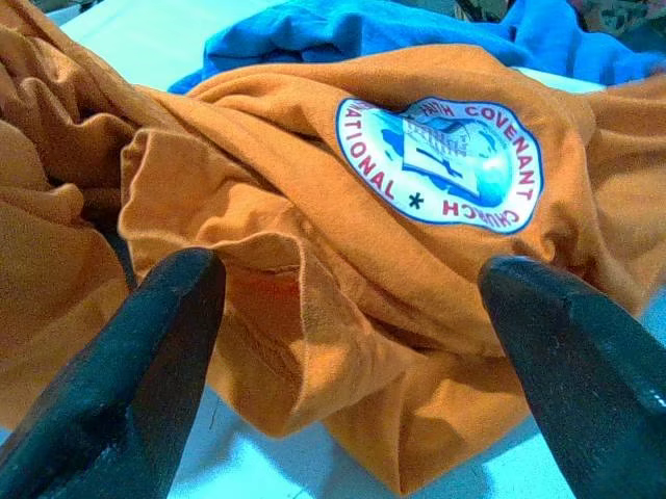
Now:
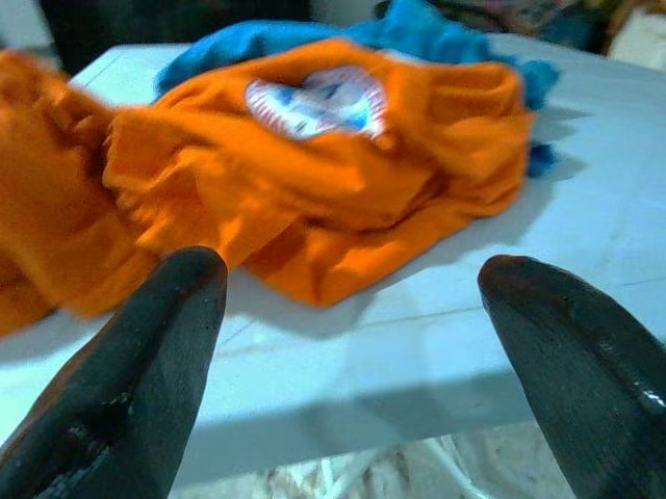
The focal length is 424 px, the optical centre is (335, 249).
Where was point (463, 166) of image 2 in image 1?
[626, 290]
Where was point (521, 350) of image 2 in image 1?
on the gripper
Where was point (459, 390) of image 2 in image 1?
out of view
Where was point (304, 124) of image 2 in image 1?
[423, 196]
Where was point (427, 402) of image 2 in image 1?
out of view
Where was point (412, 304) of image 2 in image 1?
out of view
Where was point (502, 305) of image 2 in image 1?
on the gripper
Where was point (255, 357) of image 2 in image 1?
out of view
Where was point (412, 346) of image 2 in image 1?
out of view
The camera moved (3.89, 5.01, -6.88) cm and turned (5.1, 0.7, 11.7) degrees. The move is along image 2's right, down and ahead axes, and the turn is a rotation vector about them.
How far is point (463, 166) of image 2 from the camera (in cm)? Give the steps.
Match in image 1: (626, 290)
Lens distortion: small
Without the rotation = (626, 290) rotated by (-5.1, -0.7, -11.7) degrees = (626, 268)
Parallax in x = 626 - 463 = 163 px
Pixels from centre = 626 - 335 = 291 px
Depth = (focal length · move right - pixels from centre · move ahead) / parallax = (424 · 3.89 - 291 · (-6.88)) / 163 = (1649.36 - (-2002.08)) / 163 = 3651.44 / 163 = 22.4 cm
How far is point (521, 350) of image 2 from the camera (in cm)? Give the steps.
Match in image 1: it moves with the camera, so can't triangulate
Estimated depth ≈ 8.7 cm
